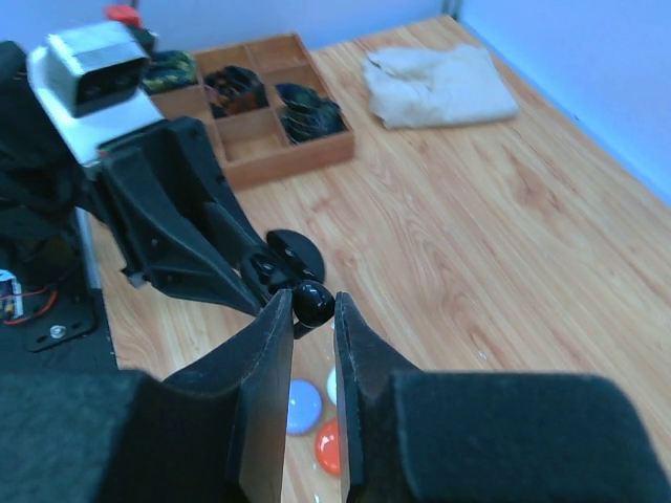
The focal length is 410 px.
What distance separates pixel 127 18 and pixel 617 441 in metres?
0.270

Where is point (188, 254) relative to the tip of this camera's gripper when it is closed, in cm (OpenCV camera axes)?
(-8.3, -1.6, 10.2)

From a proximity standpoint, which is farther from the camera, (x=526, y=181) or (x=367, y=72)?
(x=367, y=72)

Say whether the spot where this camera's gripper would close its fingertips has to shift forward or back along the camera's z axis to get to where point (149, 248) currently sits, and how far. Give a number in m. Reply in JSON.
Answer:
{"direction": "forward", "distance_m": 0.109}

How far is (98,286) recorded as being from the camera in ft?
1.547

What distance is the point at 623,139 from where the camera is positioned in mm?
602

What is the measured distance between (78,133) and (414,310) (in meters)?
0.358

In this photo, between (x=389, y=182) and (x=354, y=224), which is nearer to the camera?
(x=354, y=224)

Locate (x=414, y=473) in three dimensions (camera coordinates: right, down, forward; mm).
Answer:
(6, 16, 30)

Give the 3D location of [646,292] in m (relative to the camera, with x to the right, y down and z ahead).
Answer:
(0.369, 0.052, 0.475)

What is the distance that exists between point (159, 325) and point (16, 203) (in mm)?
192

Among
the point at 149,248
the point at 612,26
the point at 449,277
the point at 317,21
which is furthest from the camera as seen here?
the point at 317,21

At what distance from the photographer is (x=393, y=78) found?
60.4cm

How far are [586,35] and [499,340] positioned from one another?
482 millimetres

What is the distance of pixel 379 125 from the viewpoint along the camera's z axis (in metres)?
0.621

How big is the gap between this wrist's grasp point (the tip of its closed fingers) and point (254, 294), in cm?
10.5

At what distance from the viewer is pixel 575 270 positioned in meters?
0.489

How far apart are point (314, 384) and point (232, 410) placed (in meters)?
0.382

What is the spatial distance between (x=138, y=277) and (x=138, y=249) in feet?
0.087

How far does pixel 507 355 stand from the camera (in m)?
0.433

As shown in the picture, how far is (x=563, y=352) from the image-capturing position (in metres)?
0.436

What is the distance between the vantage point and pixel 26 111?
24.9 cm

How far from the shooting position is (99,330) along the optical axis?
1.448 ft

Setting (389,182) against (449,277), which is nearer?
(449,277)

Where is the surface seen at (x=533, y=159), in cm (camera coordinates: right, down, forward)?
(29.1, -12.9, 58.7)

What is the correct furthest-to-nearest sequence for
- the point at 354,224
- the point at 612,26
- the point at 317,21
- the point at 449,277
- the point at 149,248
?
the point at 317,21, the point at 612,26, the point at 354,224, the point at 449,277, the point at 149,248

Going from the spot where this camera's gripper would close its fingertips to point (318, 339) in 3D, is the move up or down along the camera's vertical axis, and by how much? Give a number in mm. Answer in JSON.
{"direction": "down", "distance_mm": 78}
